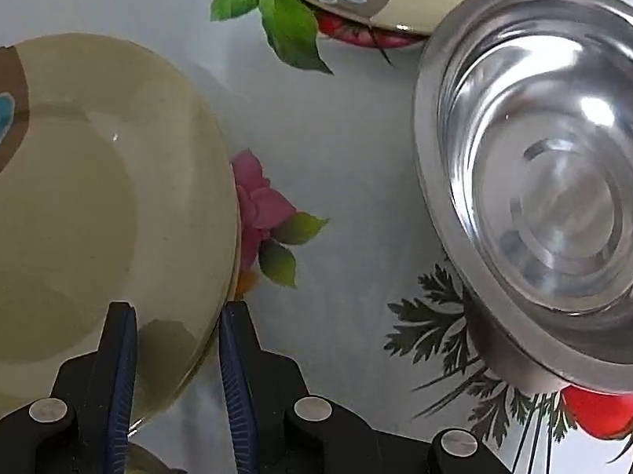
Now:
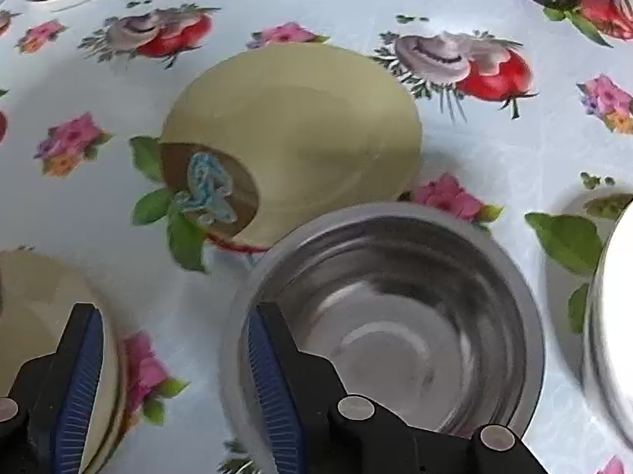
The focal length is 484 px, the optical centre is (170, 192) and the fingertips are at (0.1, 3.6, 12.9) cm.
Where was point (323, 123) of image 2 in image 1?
out of view
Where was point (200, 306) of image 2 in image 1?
[330, 115]
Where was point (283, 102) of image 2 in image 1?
out of view
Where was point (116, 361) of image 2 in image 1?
[228, 193]
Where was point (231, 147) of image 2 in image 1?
out of view
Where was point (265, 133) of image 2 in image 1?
out of view
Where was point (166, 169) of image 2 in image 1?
out of view
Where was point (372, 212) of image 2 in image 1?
out of view
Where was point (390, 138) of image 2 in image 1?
out of view
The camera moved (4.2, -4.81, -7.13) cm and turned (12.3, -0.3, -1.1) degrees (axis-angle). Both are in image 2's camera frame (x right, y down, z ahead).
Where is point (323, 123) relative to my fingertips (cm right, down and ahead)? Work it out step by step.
Match in image 1: out of view, so can't triangulate
Depth by eye ≈ 27.2 cm
Right of the camera ≈ 9.0 cm
Down from the camera ≈ -4.0 cm
From the fingertips = (right, down, depth) − fingertips = (9.0, -4.0, 27.2) − (0.1, 3.6, 12.9) = (8.9, -7.6, 14.3) cm
Would the fingertips close on that exact spot? no
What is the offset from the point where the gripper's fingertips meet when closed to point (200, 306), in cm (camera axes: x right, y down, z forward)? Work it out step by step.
Match in image 1: (330, 115)
Lens distortion: small
Corrected for the turn = (330, 115) rotated by (-12.3, 0.3, 1.1) degrees = (332, 223)
Disparity in x = 332 − 200 = 132 px
Pixels from centre = 332 − 170 = 162 px
Depth = (focal length × move right − pixels from centre × move ahead) ÷ disparity = (484 × 4.2 − 162 × (-7.13)) ÷ 132 = (2032.8 − (-1155.06)) ÷ 132 = 3187.86 ÷ 132 = 24.2 cm
Right of the camera = (x − centre x) × depth ÷ focal length = (200 − 170) × 24.2 ÷ 484 = 1.5 cm
Down from the camera = (y − centre y) × depth ÷ focal length = (306 − 192) × 24.2 ÷ 484 = 5.7 cm
From the fingertips = (right, down, depth) − fingertips = (1.5, 5.7, 24.2) − (0.1, 3.6, 12.9) = (1.4, 2.1, 11.3) cm
Would the fingertips close on that exact spot? no
